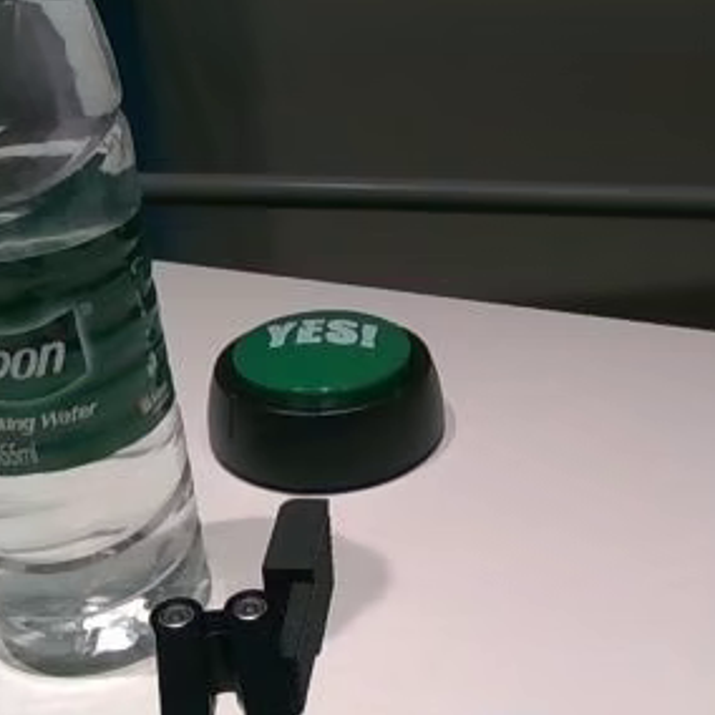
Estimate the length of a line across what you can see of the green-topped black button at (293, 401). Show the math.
True size ≈ 8.3 cm
Edge pixels: (210, 401), (441, 401)
Apparent size = 441 - 210 = 231 px
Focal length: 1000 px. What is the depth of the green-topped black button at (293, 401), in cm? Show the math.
Distance = focal length × true size / apparent size = 1000 × 8.3 / 231 = 35.9 cm
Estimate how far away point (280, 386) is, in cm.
34.0
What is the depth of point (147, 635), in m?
0.273
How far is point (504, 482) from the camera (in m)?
0.351
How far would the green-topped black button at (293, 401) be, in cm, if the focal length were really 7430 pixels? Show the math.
Distance = focal length × true size / apparent size = 7430 × 8.3 / 231 = 267.0 cm
